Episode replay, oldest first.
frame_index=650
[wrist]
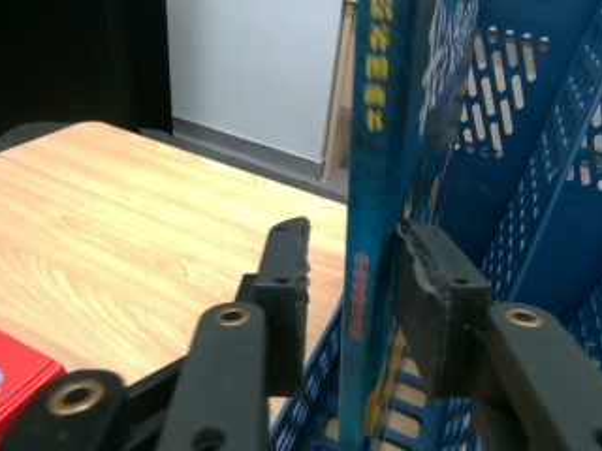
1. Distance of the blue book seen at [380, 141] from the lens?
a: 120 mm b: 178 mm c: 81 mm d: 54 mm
c: 81 mm
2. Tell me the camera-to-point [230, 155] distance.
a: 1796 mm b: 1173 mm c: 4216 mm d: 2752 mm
a: 1796 mm
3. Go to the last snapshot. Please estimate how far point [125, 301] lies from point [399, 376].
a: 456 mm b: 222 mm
b: 222 mm
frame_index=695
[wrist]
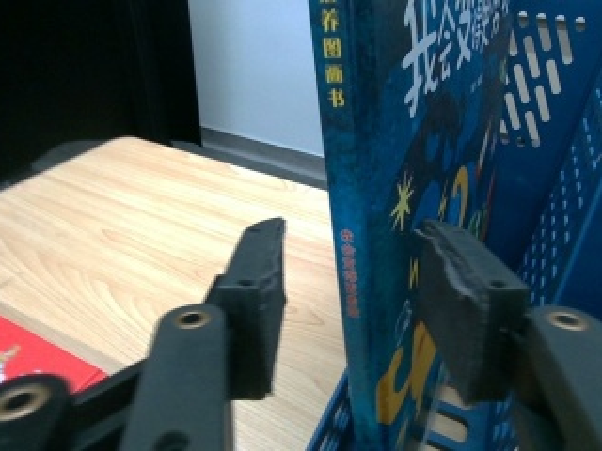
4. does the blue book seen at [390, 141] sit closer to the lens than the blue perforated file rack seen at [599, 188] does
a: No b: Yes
b: Yes
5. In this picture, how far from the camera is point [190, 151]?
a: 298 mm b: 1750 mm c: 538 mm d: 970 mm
b: 1750 mm
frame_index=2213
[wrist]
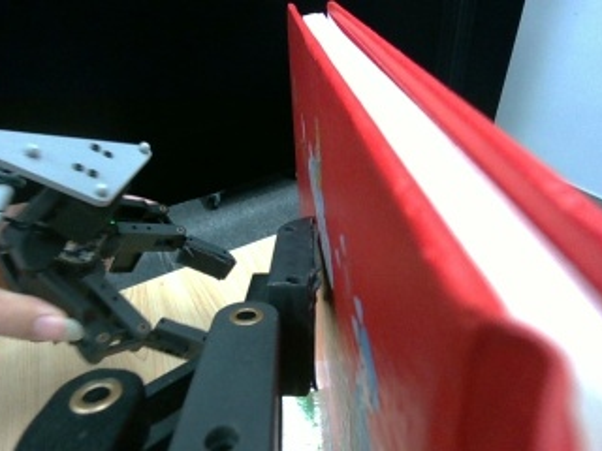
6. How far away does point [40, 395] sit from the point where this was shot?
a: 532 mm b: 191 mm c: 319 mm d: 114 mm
c: 319 mm
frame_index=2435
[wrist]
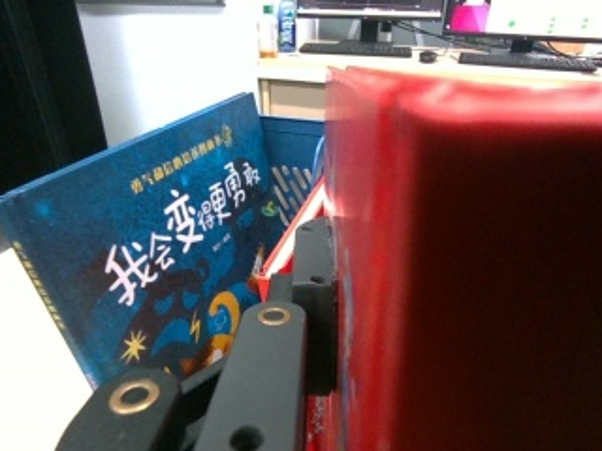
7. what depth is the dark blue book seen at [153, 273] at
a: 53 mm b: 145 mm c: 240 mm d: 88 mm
c: 240 mm
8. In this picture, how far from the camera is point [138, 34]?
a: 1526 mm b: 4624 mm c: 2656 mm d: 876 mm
a: 1526 mm
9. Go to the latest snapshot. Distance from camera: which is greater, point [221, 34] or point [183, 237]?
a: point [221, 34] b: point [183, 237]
a: point [221, 34]
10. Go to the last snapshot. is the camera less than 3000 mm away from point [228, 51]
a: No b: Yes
b: Yes
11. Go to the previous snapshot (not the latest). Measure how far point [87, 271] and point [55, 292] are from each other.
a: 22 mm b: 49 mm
a: 22 mm
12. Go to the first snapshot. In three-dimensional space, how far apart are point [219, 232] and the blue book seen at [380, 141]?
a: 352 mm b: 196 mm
a: 352 mm
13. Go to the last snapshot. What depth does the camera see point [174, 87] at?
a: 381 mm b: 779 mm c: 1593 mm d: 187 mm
c: 1593 mm
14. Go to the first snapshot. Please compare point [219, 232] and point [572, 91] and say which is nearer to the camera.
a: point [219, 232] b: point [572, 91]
b: point [572, 91]
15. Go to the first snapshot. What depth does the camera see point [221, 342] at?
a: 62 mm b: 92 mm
a: 62 mm
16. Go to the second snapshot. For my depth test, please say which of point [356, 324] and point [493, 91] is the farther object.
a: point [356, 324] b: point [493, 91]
b: point [493, 91]
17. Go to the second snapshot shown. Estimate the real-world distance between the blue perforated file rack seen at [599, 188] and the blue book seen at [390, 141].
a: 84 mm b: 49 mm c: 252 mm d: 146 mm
d: 146 mm
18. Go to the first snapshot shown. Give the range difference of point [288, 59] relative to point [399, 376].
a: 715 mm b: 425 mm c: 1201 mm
c: 1201 mm
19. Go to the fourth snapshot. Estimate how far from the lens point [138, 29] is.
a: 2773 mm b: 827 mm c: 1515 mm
c: 1515 mm
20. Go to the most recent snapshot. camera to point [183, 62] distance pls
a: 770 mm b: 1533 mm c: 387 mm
b: 1533 mm
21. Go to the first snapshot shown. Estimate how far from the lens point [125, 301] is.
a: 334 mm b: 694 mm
a: 334 mm
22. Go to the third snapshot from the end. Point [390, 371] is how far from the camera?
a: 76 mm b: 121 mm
b: 121 mm
